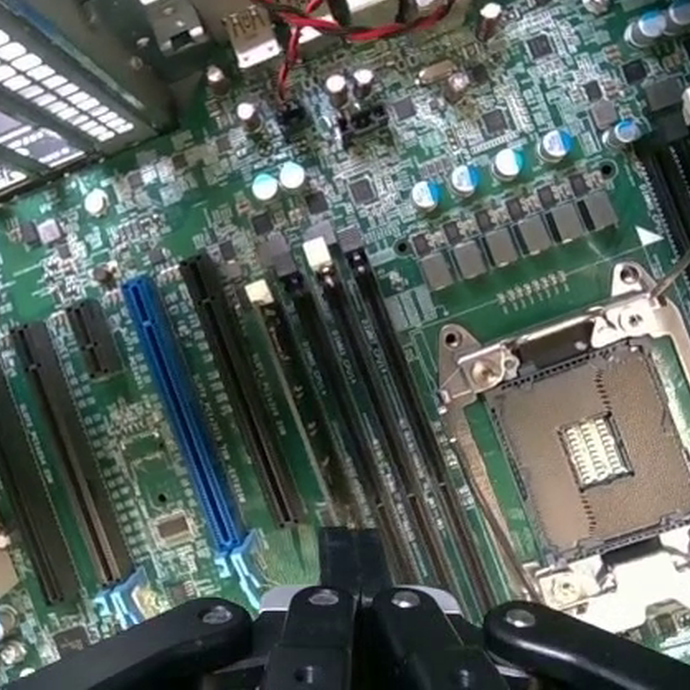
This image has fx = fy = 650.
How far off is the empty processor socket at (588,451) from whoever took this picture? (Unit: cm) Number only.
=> 20
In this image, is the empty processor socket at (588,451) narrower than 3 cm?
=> no
